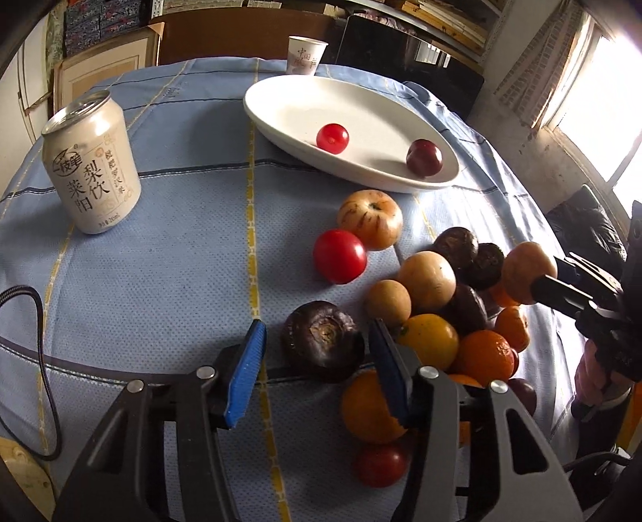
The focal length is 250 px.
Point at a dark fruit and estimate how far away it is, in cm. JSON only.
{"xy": [322, 341], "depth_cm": 11.3}
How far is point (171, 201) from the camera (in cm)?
15.8
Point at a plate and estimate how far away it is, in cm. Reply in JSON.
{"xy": [288, 107], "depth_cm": 25.6}
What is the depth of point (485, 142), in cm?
40.3
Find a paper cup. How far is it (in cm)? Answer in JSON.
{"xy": [311, 57], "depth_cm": 32.4}
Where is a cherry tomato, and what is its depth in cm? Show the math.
Position in the image: (340, 256)
Opposite edges: (319, 236), (358, 275)
Apparent span = sqrt((358 - 319)**2 + (275 - 236)**2) = 55 px
Actual span ~ 3.2 cm
Depth = focal length * actual span / apparent span = 250 * 3.2 / 55 = 14.5 cm
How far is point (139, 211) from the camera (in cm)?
14.6
